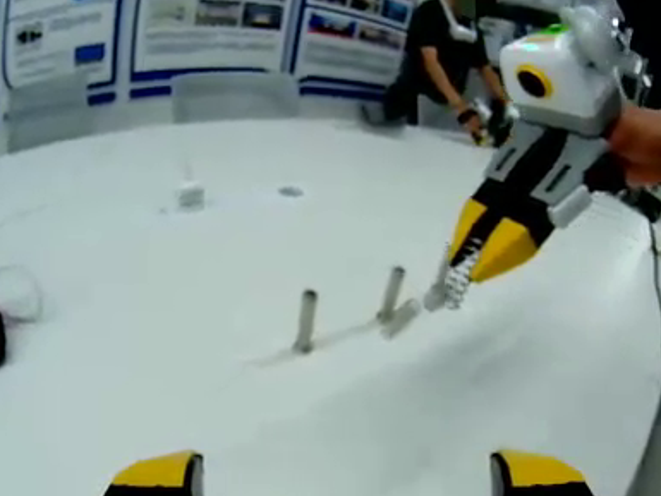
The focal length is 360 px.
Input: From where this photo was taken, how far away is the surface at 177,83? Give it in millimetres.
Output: 920 millimetres
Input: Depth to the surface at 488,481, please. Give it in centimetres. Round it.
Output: 20 centimetres
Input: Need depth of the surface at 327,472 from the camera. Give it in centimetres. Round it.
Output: 20 centimetres
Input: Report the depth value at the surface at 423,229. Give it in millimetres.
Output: 548 millimetres
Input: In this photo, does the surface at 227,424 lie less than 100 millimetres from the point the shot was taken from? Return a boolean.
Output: False
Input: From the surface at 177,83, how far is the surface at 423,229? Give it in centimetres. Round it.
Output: 83 centimetres
